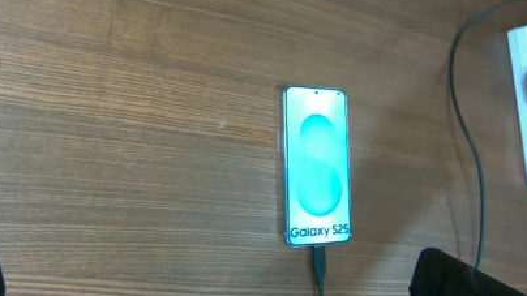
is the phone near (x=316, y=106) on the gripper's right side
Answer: yep
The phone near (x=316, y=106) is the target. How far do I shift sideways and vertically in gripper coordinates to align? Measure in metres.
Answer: right by 0.099; down by 0.090
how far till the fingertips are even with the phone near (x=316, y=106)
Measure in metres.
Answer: 0.293
